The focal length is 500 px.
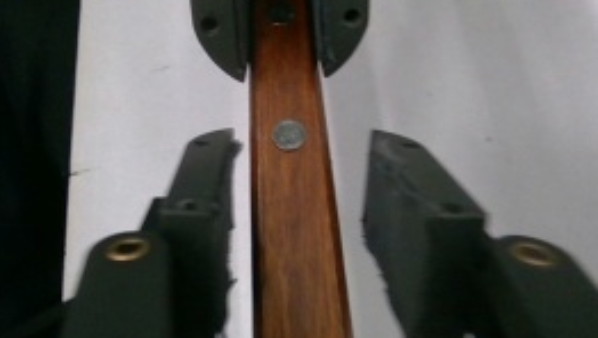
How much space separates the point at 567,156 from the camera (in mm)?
154

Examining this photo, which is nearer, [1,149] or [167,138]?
[167,138]

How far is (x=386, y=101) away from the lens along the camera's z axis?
160mm

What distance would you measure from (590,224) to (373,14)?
3.58 inches

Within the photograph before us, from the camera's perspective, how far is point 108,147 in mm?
155

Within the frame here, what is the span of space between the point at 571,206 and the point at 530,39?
5.6cm

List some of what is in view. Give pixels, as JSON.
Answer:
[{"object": "handle", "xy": [293, 236]}]

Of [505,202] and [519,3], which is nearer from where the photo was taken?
[505,202]

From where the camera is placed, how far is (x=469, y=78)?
163 millimetres

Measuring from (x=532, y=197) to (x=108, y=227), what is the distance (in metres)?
0.12

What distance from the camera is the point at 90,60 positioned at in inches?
6.54

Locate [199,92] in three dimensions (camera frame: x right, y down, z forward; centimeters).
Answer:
(-3.3, -2.5, 16.1)

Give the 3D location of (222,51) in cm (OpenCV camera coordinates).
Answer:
(-1.4, -2.1, 8.8)

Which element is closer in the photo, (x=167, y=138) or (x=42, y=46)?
(x=167, y=138)

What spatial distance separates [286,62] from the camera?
0.298 ft

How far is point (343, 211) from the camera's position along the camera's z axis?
14.6cm

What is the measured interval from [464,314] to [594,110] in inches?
4.64

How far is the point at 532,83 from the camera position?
162 mm
